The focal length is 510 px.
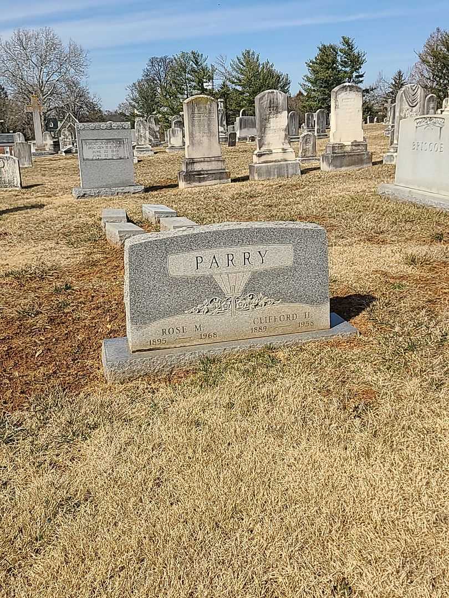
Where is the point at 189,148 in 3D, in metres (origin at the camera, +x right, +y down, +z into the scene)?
(-0.92, -3.96, 13.44)

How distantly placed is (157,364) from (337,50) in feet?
161

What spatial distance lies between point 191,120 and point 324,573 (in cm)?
1260

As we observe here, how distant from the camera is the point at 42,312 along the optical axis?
201 inches

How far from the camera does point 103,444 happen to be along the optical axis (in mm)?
2867

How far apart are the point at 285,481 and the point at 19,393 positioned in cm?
201

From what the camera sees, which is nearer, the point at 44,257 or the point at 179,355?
the point at 179,355

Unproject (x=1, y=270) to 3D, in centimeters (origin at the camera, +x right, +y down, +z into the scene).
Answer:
(-294, -38, 676)

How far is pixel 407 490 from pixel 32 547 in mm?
1697

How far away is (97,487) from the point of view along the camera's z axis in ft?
8.30

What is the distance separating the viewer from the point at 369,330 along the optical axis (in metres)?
4.18

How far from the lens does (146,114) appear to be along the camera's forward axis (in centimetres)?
5591

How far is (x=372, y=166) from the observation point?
1413 centimetres

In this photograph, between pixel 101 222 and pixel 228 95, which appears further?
pixel 228 95

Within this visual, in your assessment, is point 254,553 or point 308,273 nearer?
point 254,553

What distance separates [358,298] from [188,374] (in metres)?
2.06

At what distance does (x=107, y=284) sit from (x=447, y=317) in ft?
11.9

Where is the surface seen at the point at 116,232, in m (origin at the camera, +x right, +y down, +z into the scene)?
(-1.60, -0.98, 7.60)

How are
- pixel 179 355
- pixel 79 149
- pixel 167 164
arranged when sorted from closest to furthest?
pixel 179 355 < pixel 79 149 < pixel 167 164

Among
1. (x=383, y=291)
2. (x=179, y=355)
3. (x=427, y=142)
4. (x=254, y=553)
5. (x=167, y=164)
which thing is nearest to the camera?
(x=254, y=553)

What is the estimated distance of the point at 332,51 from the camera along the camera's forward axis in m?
45.7

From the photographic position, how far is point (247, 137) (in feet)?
106

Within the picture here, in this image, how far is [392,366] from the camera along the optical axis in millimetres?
3555
